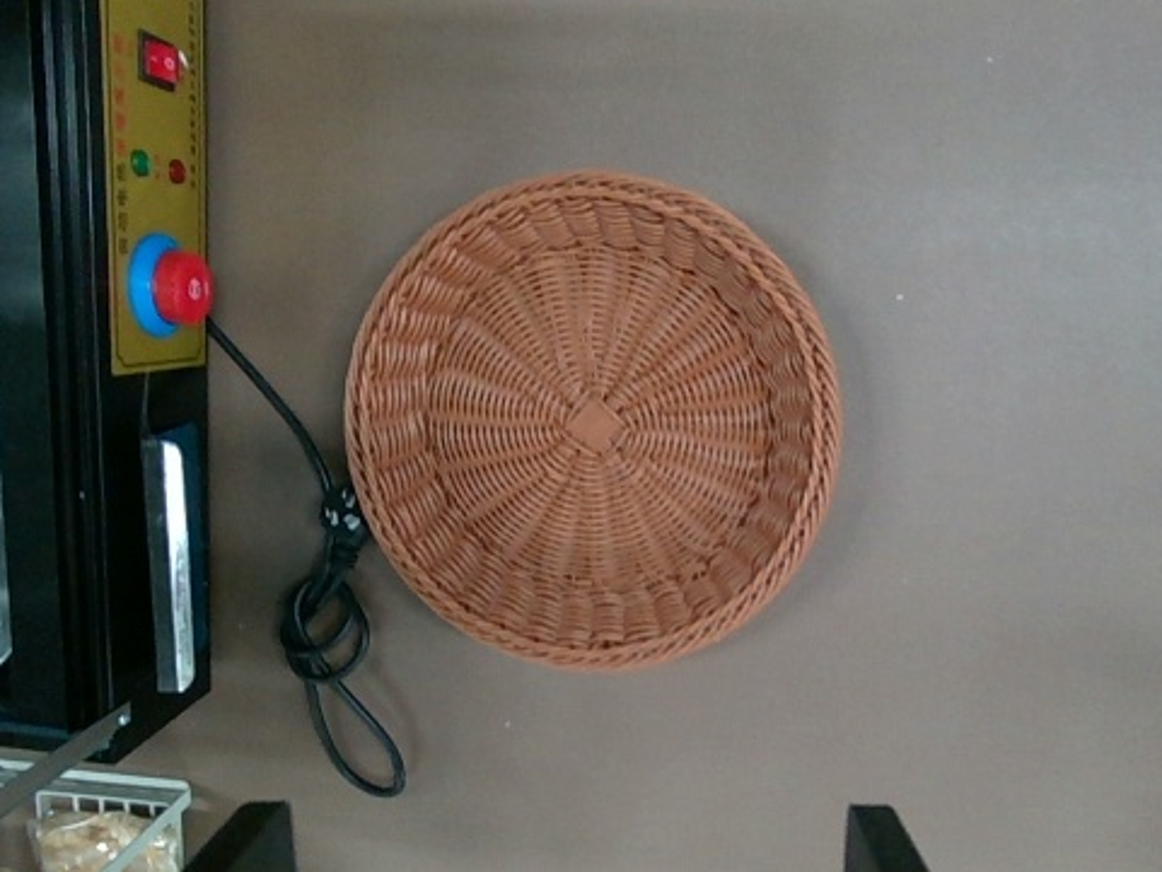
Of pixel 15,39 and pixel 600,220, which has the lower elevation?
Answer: pixel 600,220
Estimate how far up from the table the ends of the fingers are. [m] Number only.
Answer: 0.453
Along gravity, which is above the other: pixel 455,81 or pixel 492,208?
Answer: pixel 492,208
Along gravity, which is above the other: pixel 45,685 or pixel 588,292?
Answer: pixel 45,685
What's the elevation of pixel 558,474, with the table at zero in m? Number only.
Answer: 0.017
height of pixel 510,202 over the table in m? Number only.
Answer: 0.058
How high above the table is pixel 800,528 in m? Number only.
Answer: 0.057
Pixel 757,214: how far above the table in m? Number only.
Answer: 0.000
